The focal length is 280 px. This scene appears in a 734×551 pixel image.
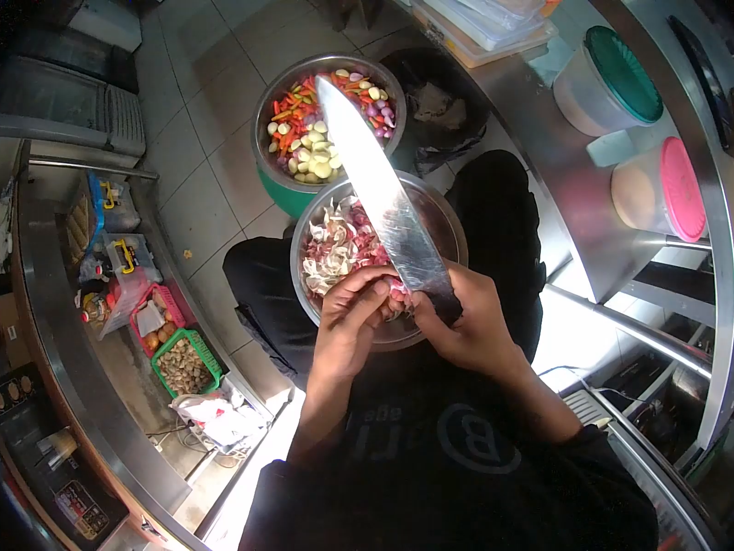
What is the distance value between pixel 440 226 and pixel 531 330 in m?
0.241

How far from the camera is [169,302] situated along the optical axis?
36.71 inches

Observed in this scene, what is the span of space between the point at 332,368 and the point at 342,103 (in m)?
0.261

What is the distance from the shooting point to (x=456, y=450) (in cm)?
22.7

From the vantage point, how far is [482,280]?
0.251 metres

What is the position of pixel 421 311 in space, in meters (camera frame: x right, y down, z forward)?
(0.054, 0.036, 0.273)

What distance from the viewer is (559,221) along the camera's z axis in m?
0.611

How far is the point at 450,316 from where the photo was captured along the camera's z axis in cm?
29.4

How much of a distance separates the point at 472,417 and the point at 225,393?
1.019 m

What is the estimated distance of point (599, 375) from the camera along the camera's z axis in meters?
1.009

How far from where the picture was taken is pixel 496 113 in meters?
0.594

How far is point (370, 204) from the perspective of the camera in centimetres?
22.4

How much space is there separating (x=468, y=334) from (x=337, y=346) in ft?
0.448

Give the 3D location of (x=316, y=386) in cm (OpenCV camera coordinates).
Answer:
(-6.2, 13.3, 31.7)

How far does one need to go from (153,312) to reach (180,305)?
133 millimetres

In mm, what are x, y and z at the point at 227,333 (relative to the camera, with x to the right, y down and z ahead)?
(-669, 276, 1212)

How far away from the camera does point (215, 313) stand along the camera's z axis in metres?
1.193
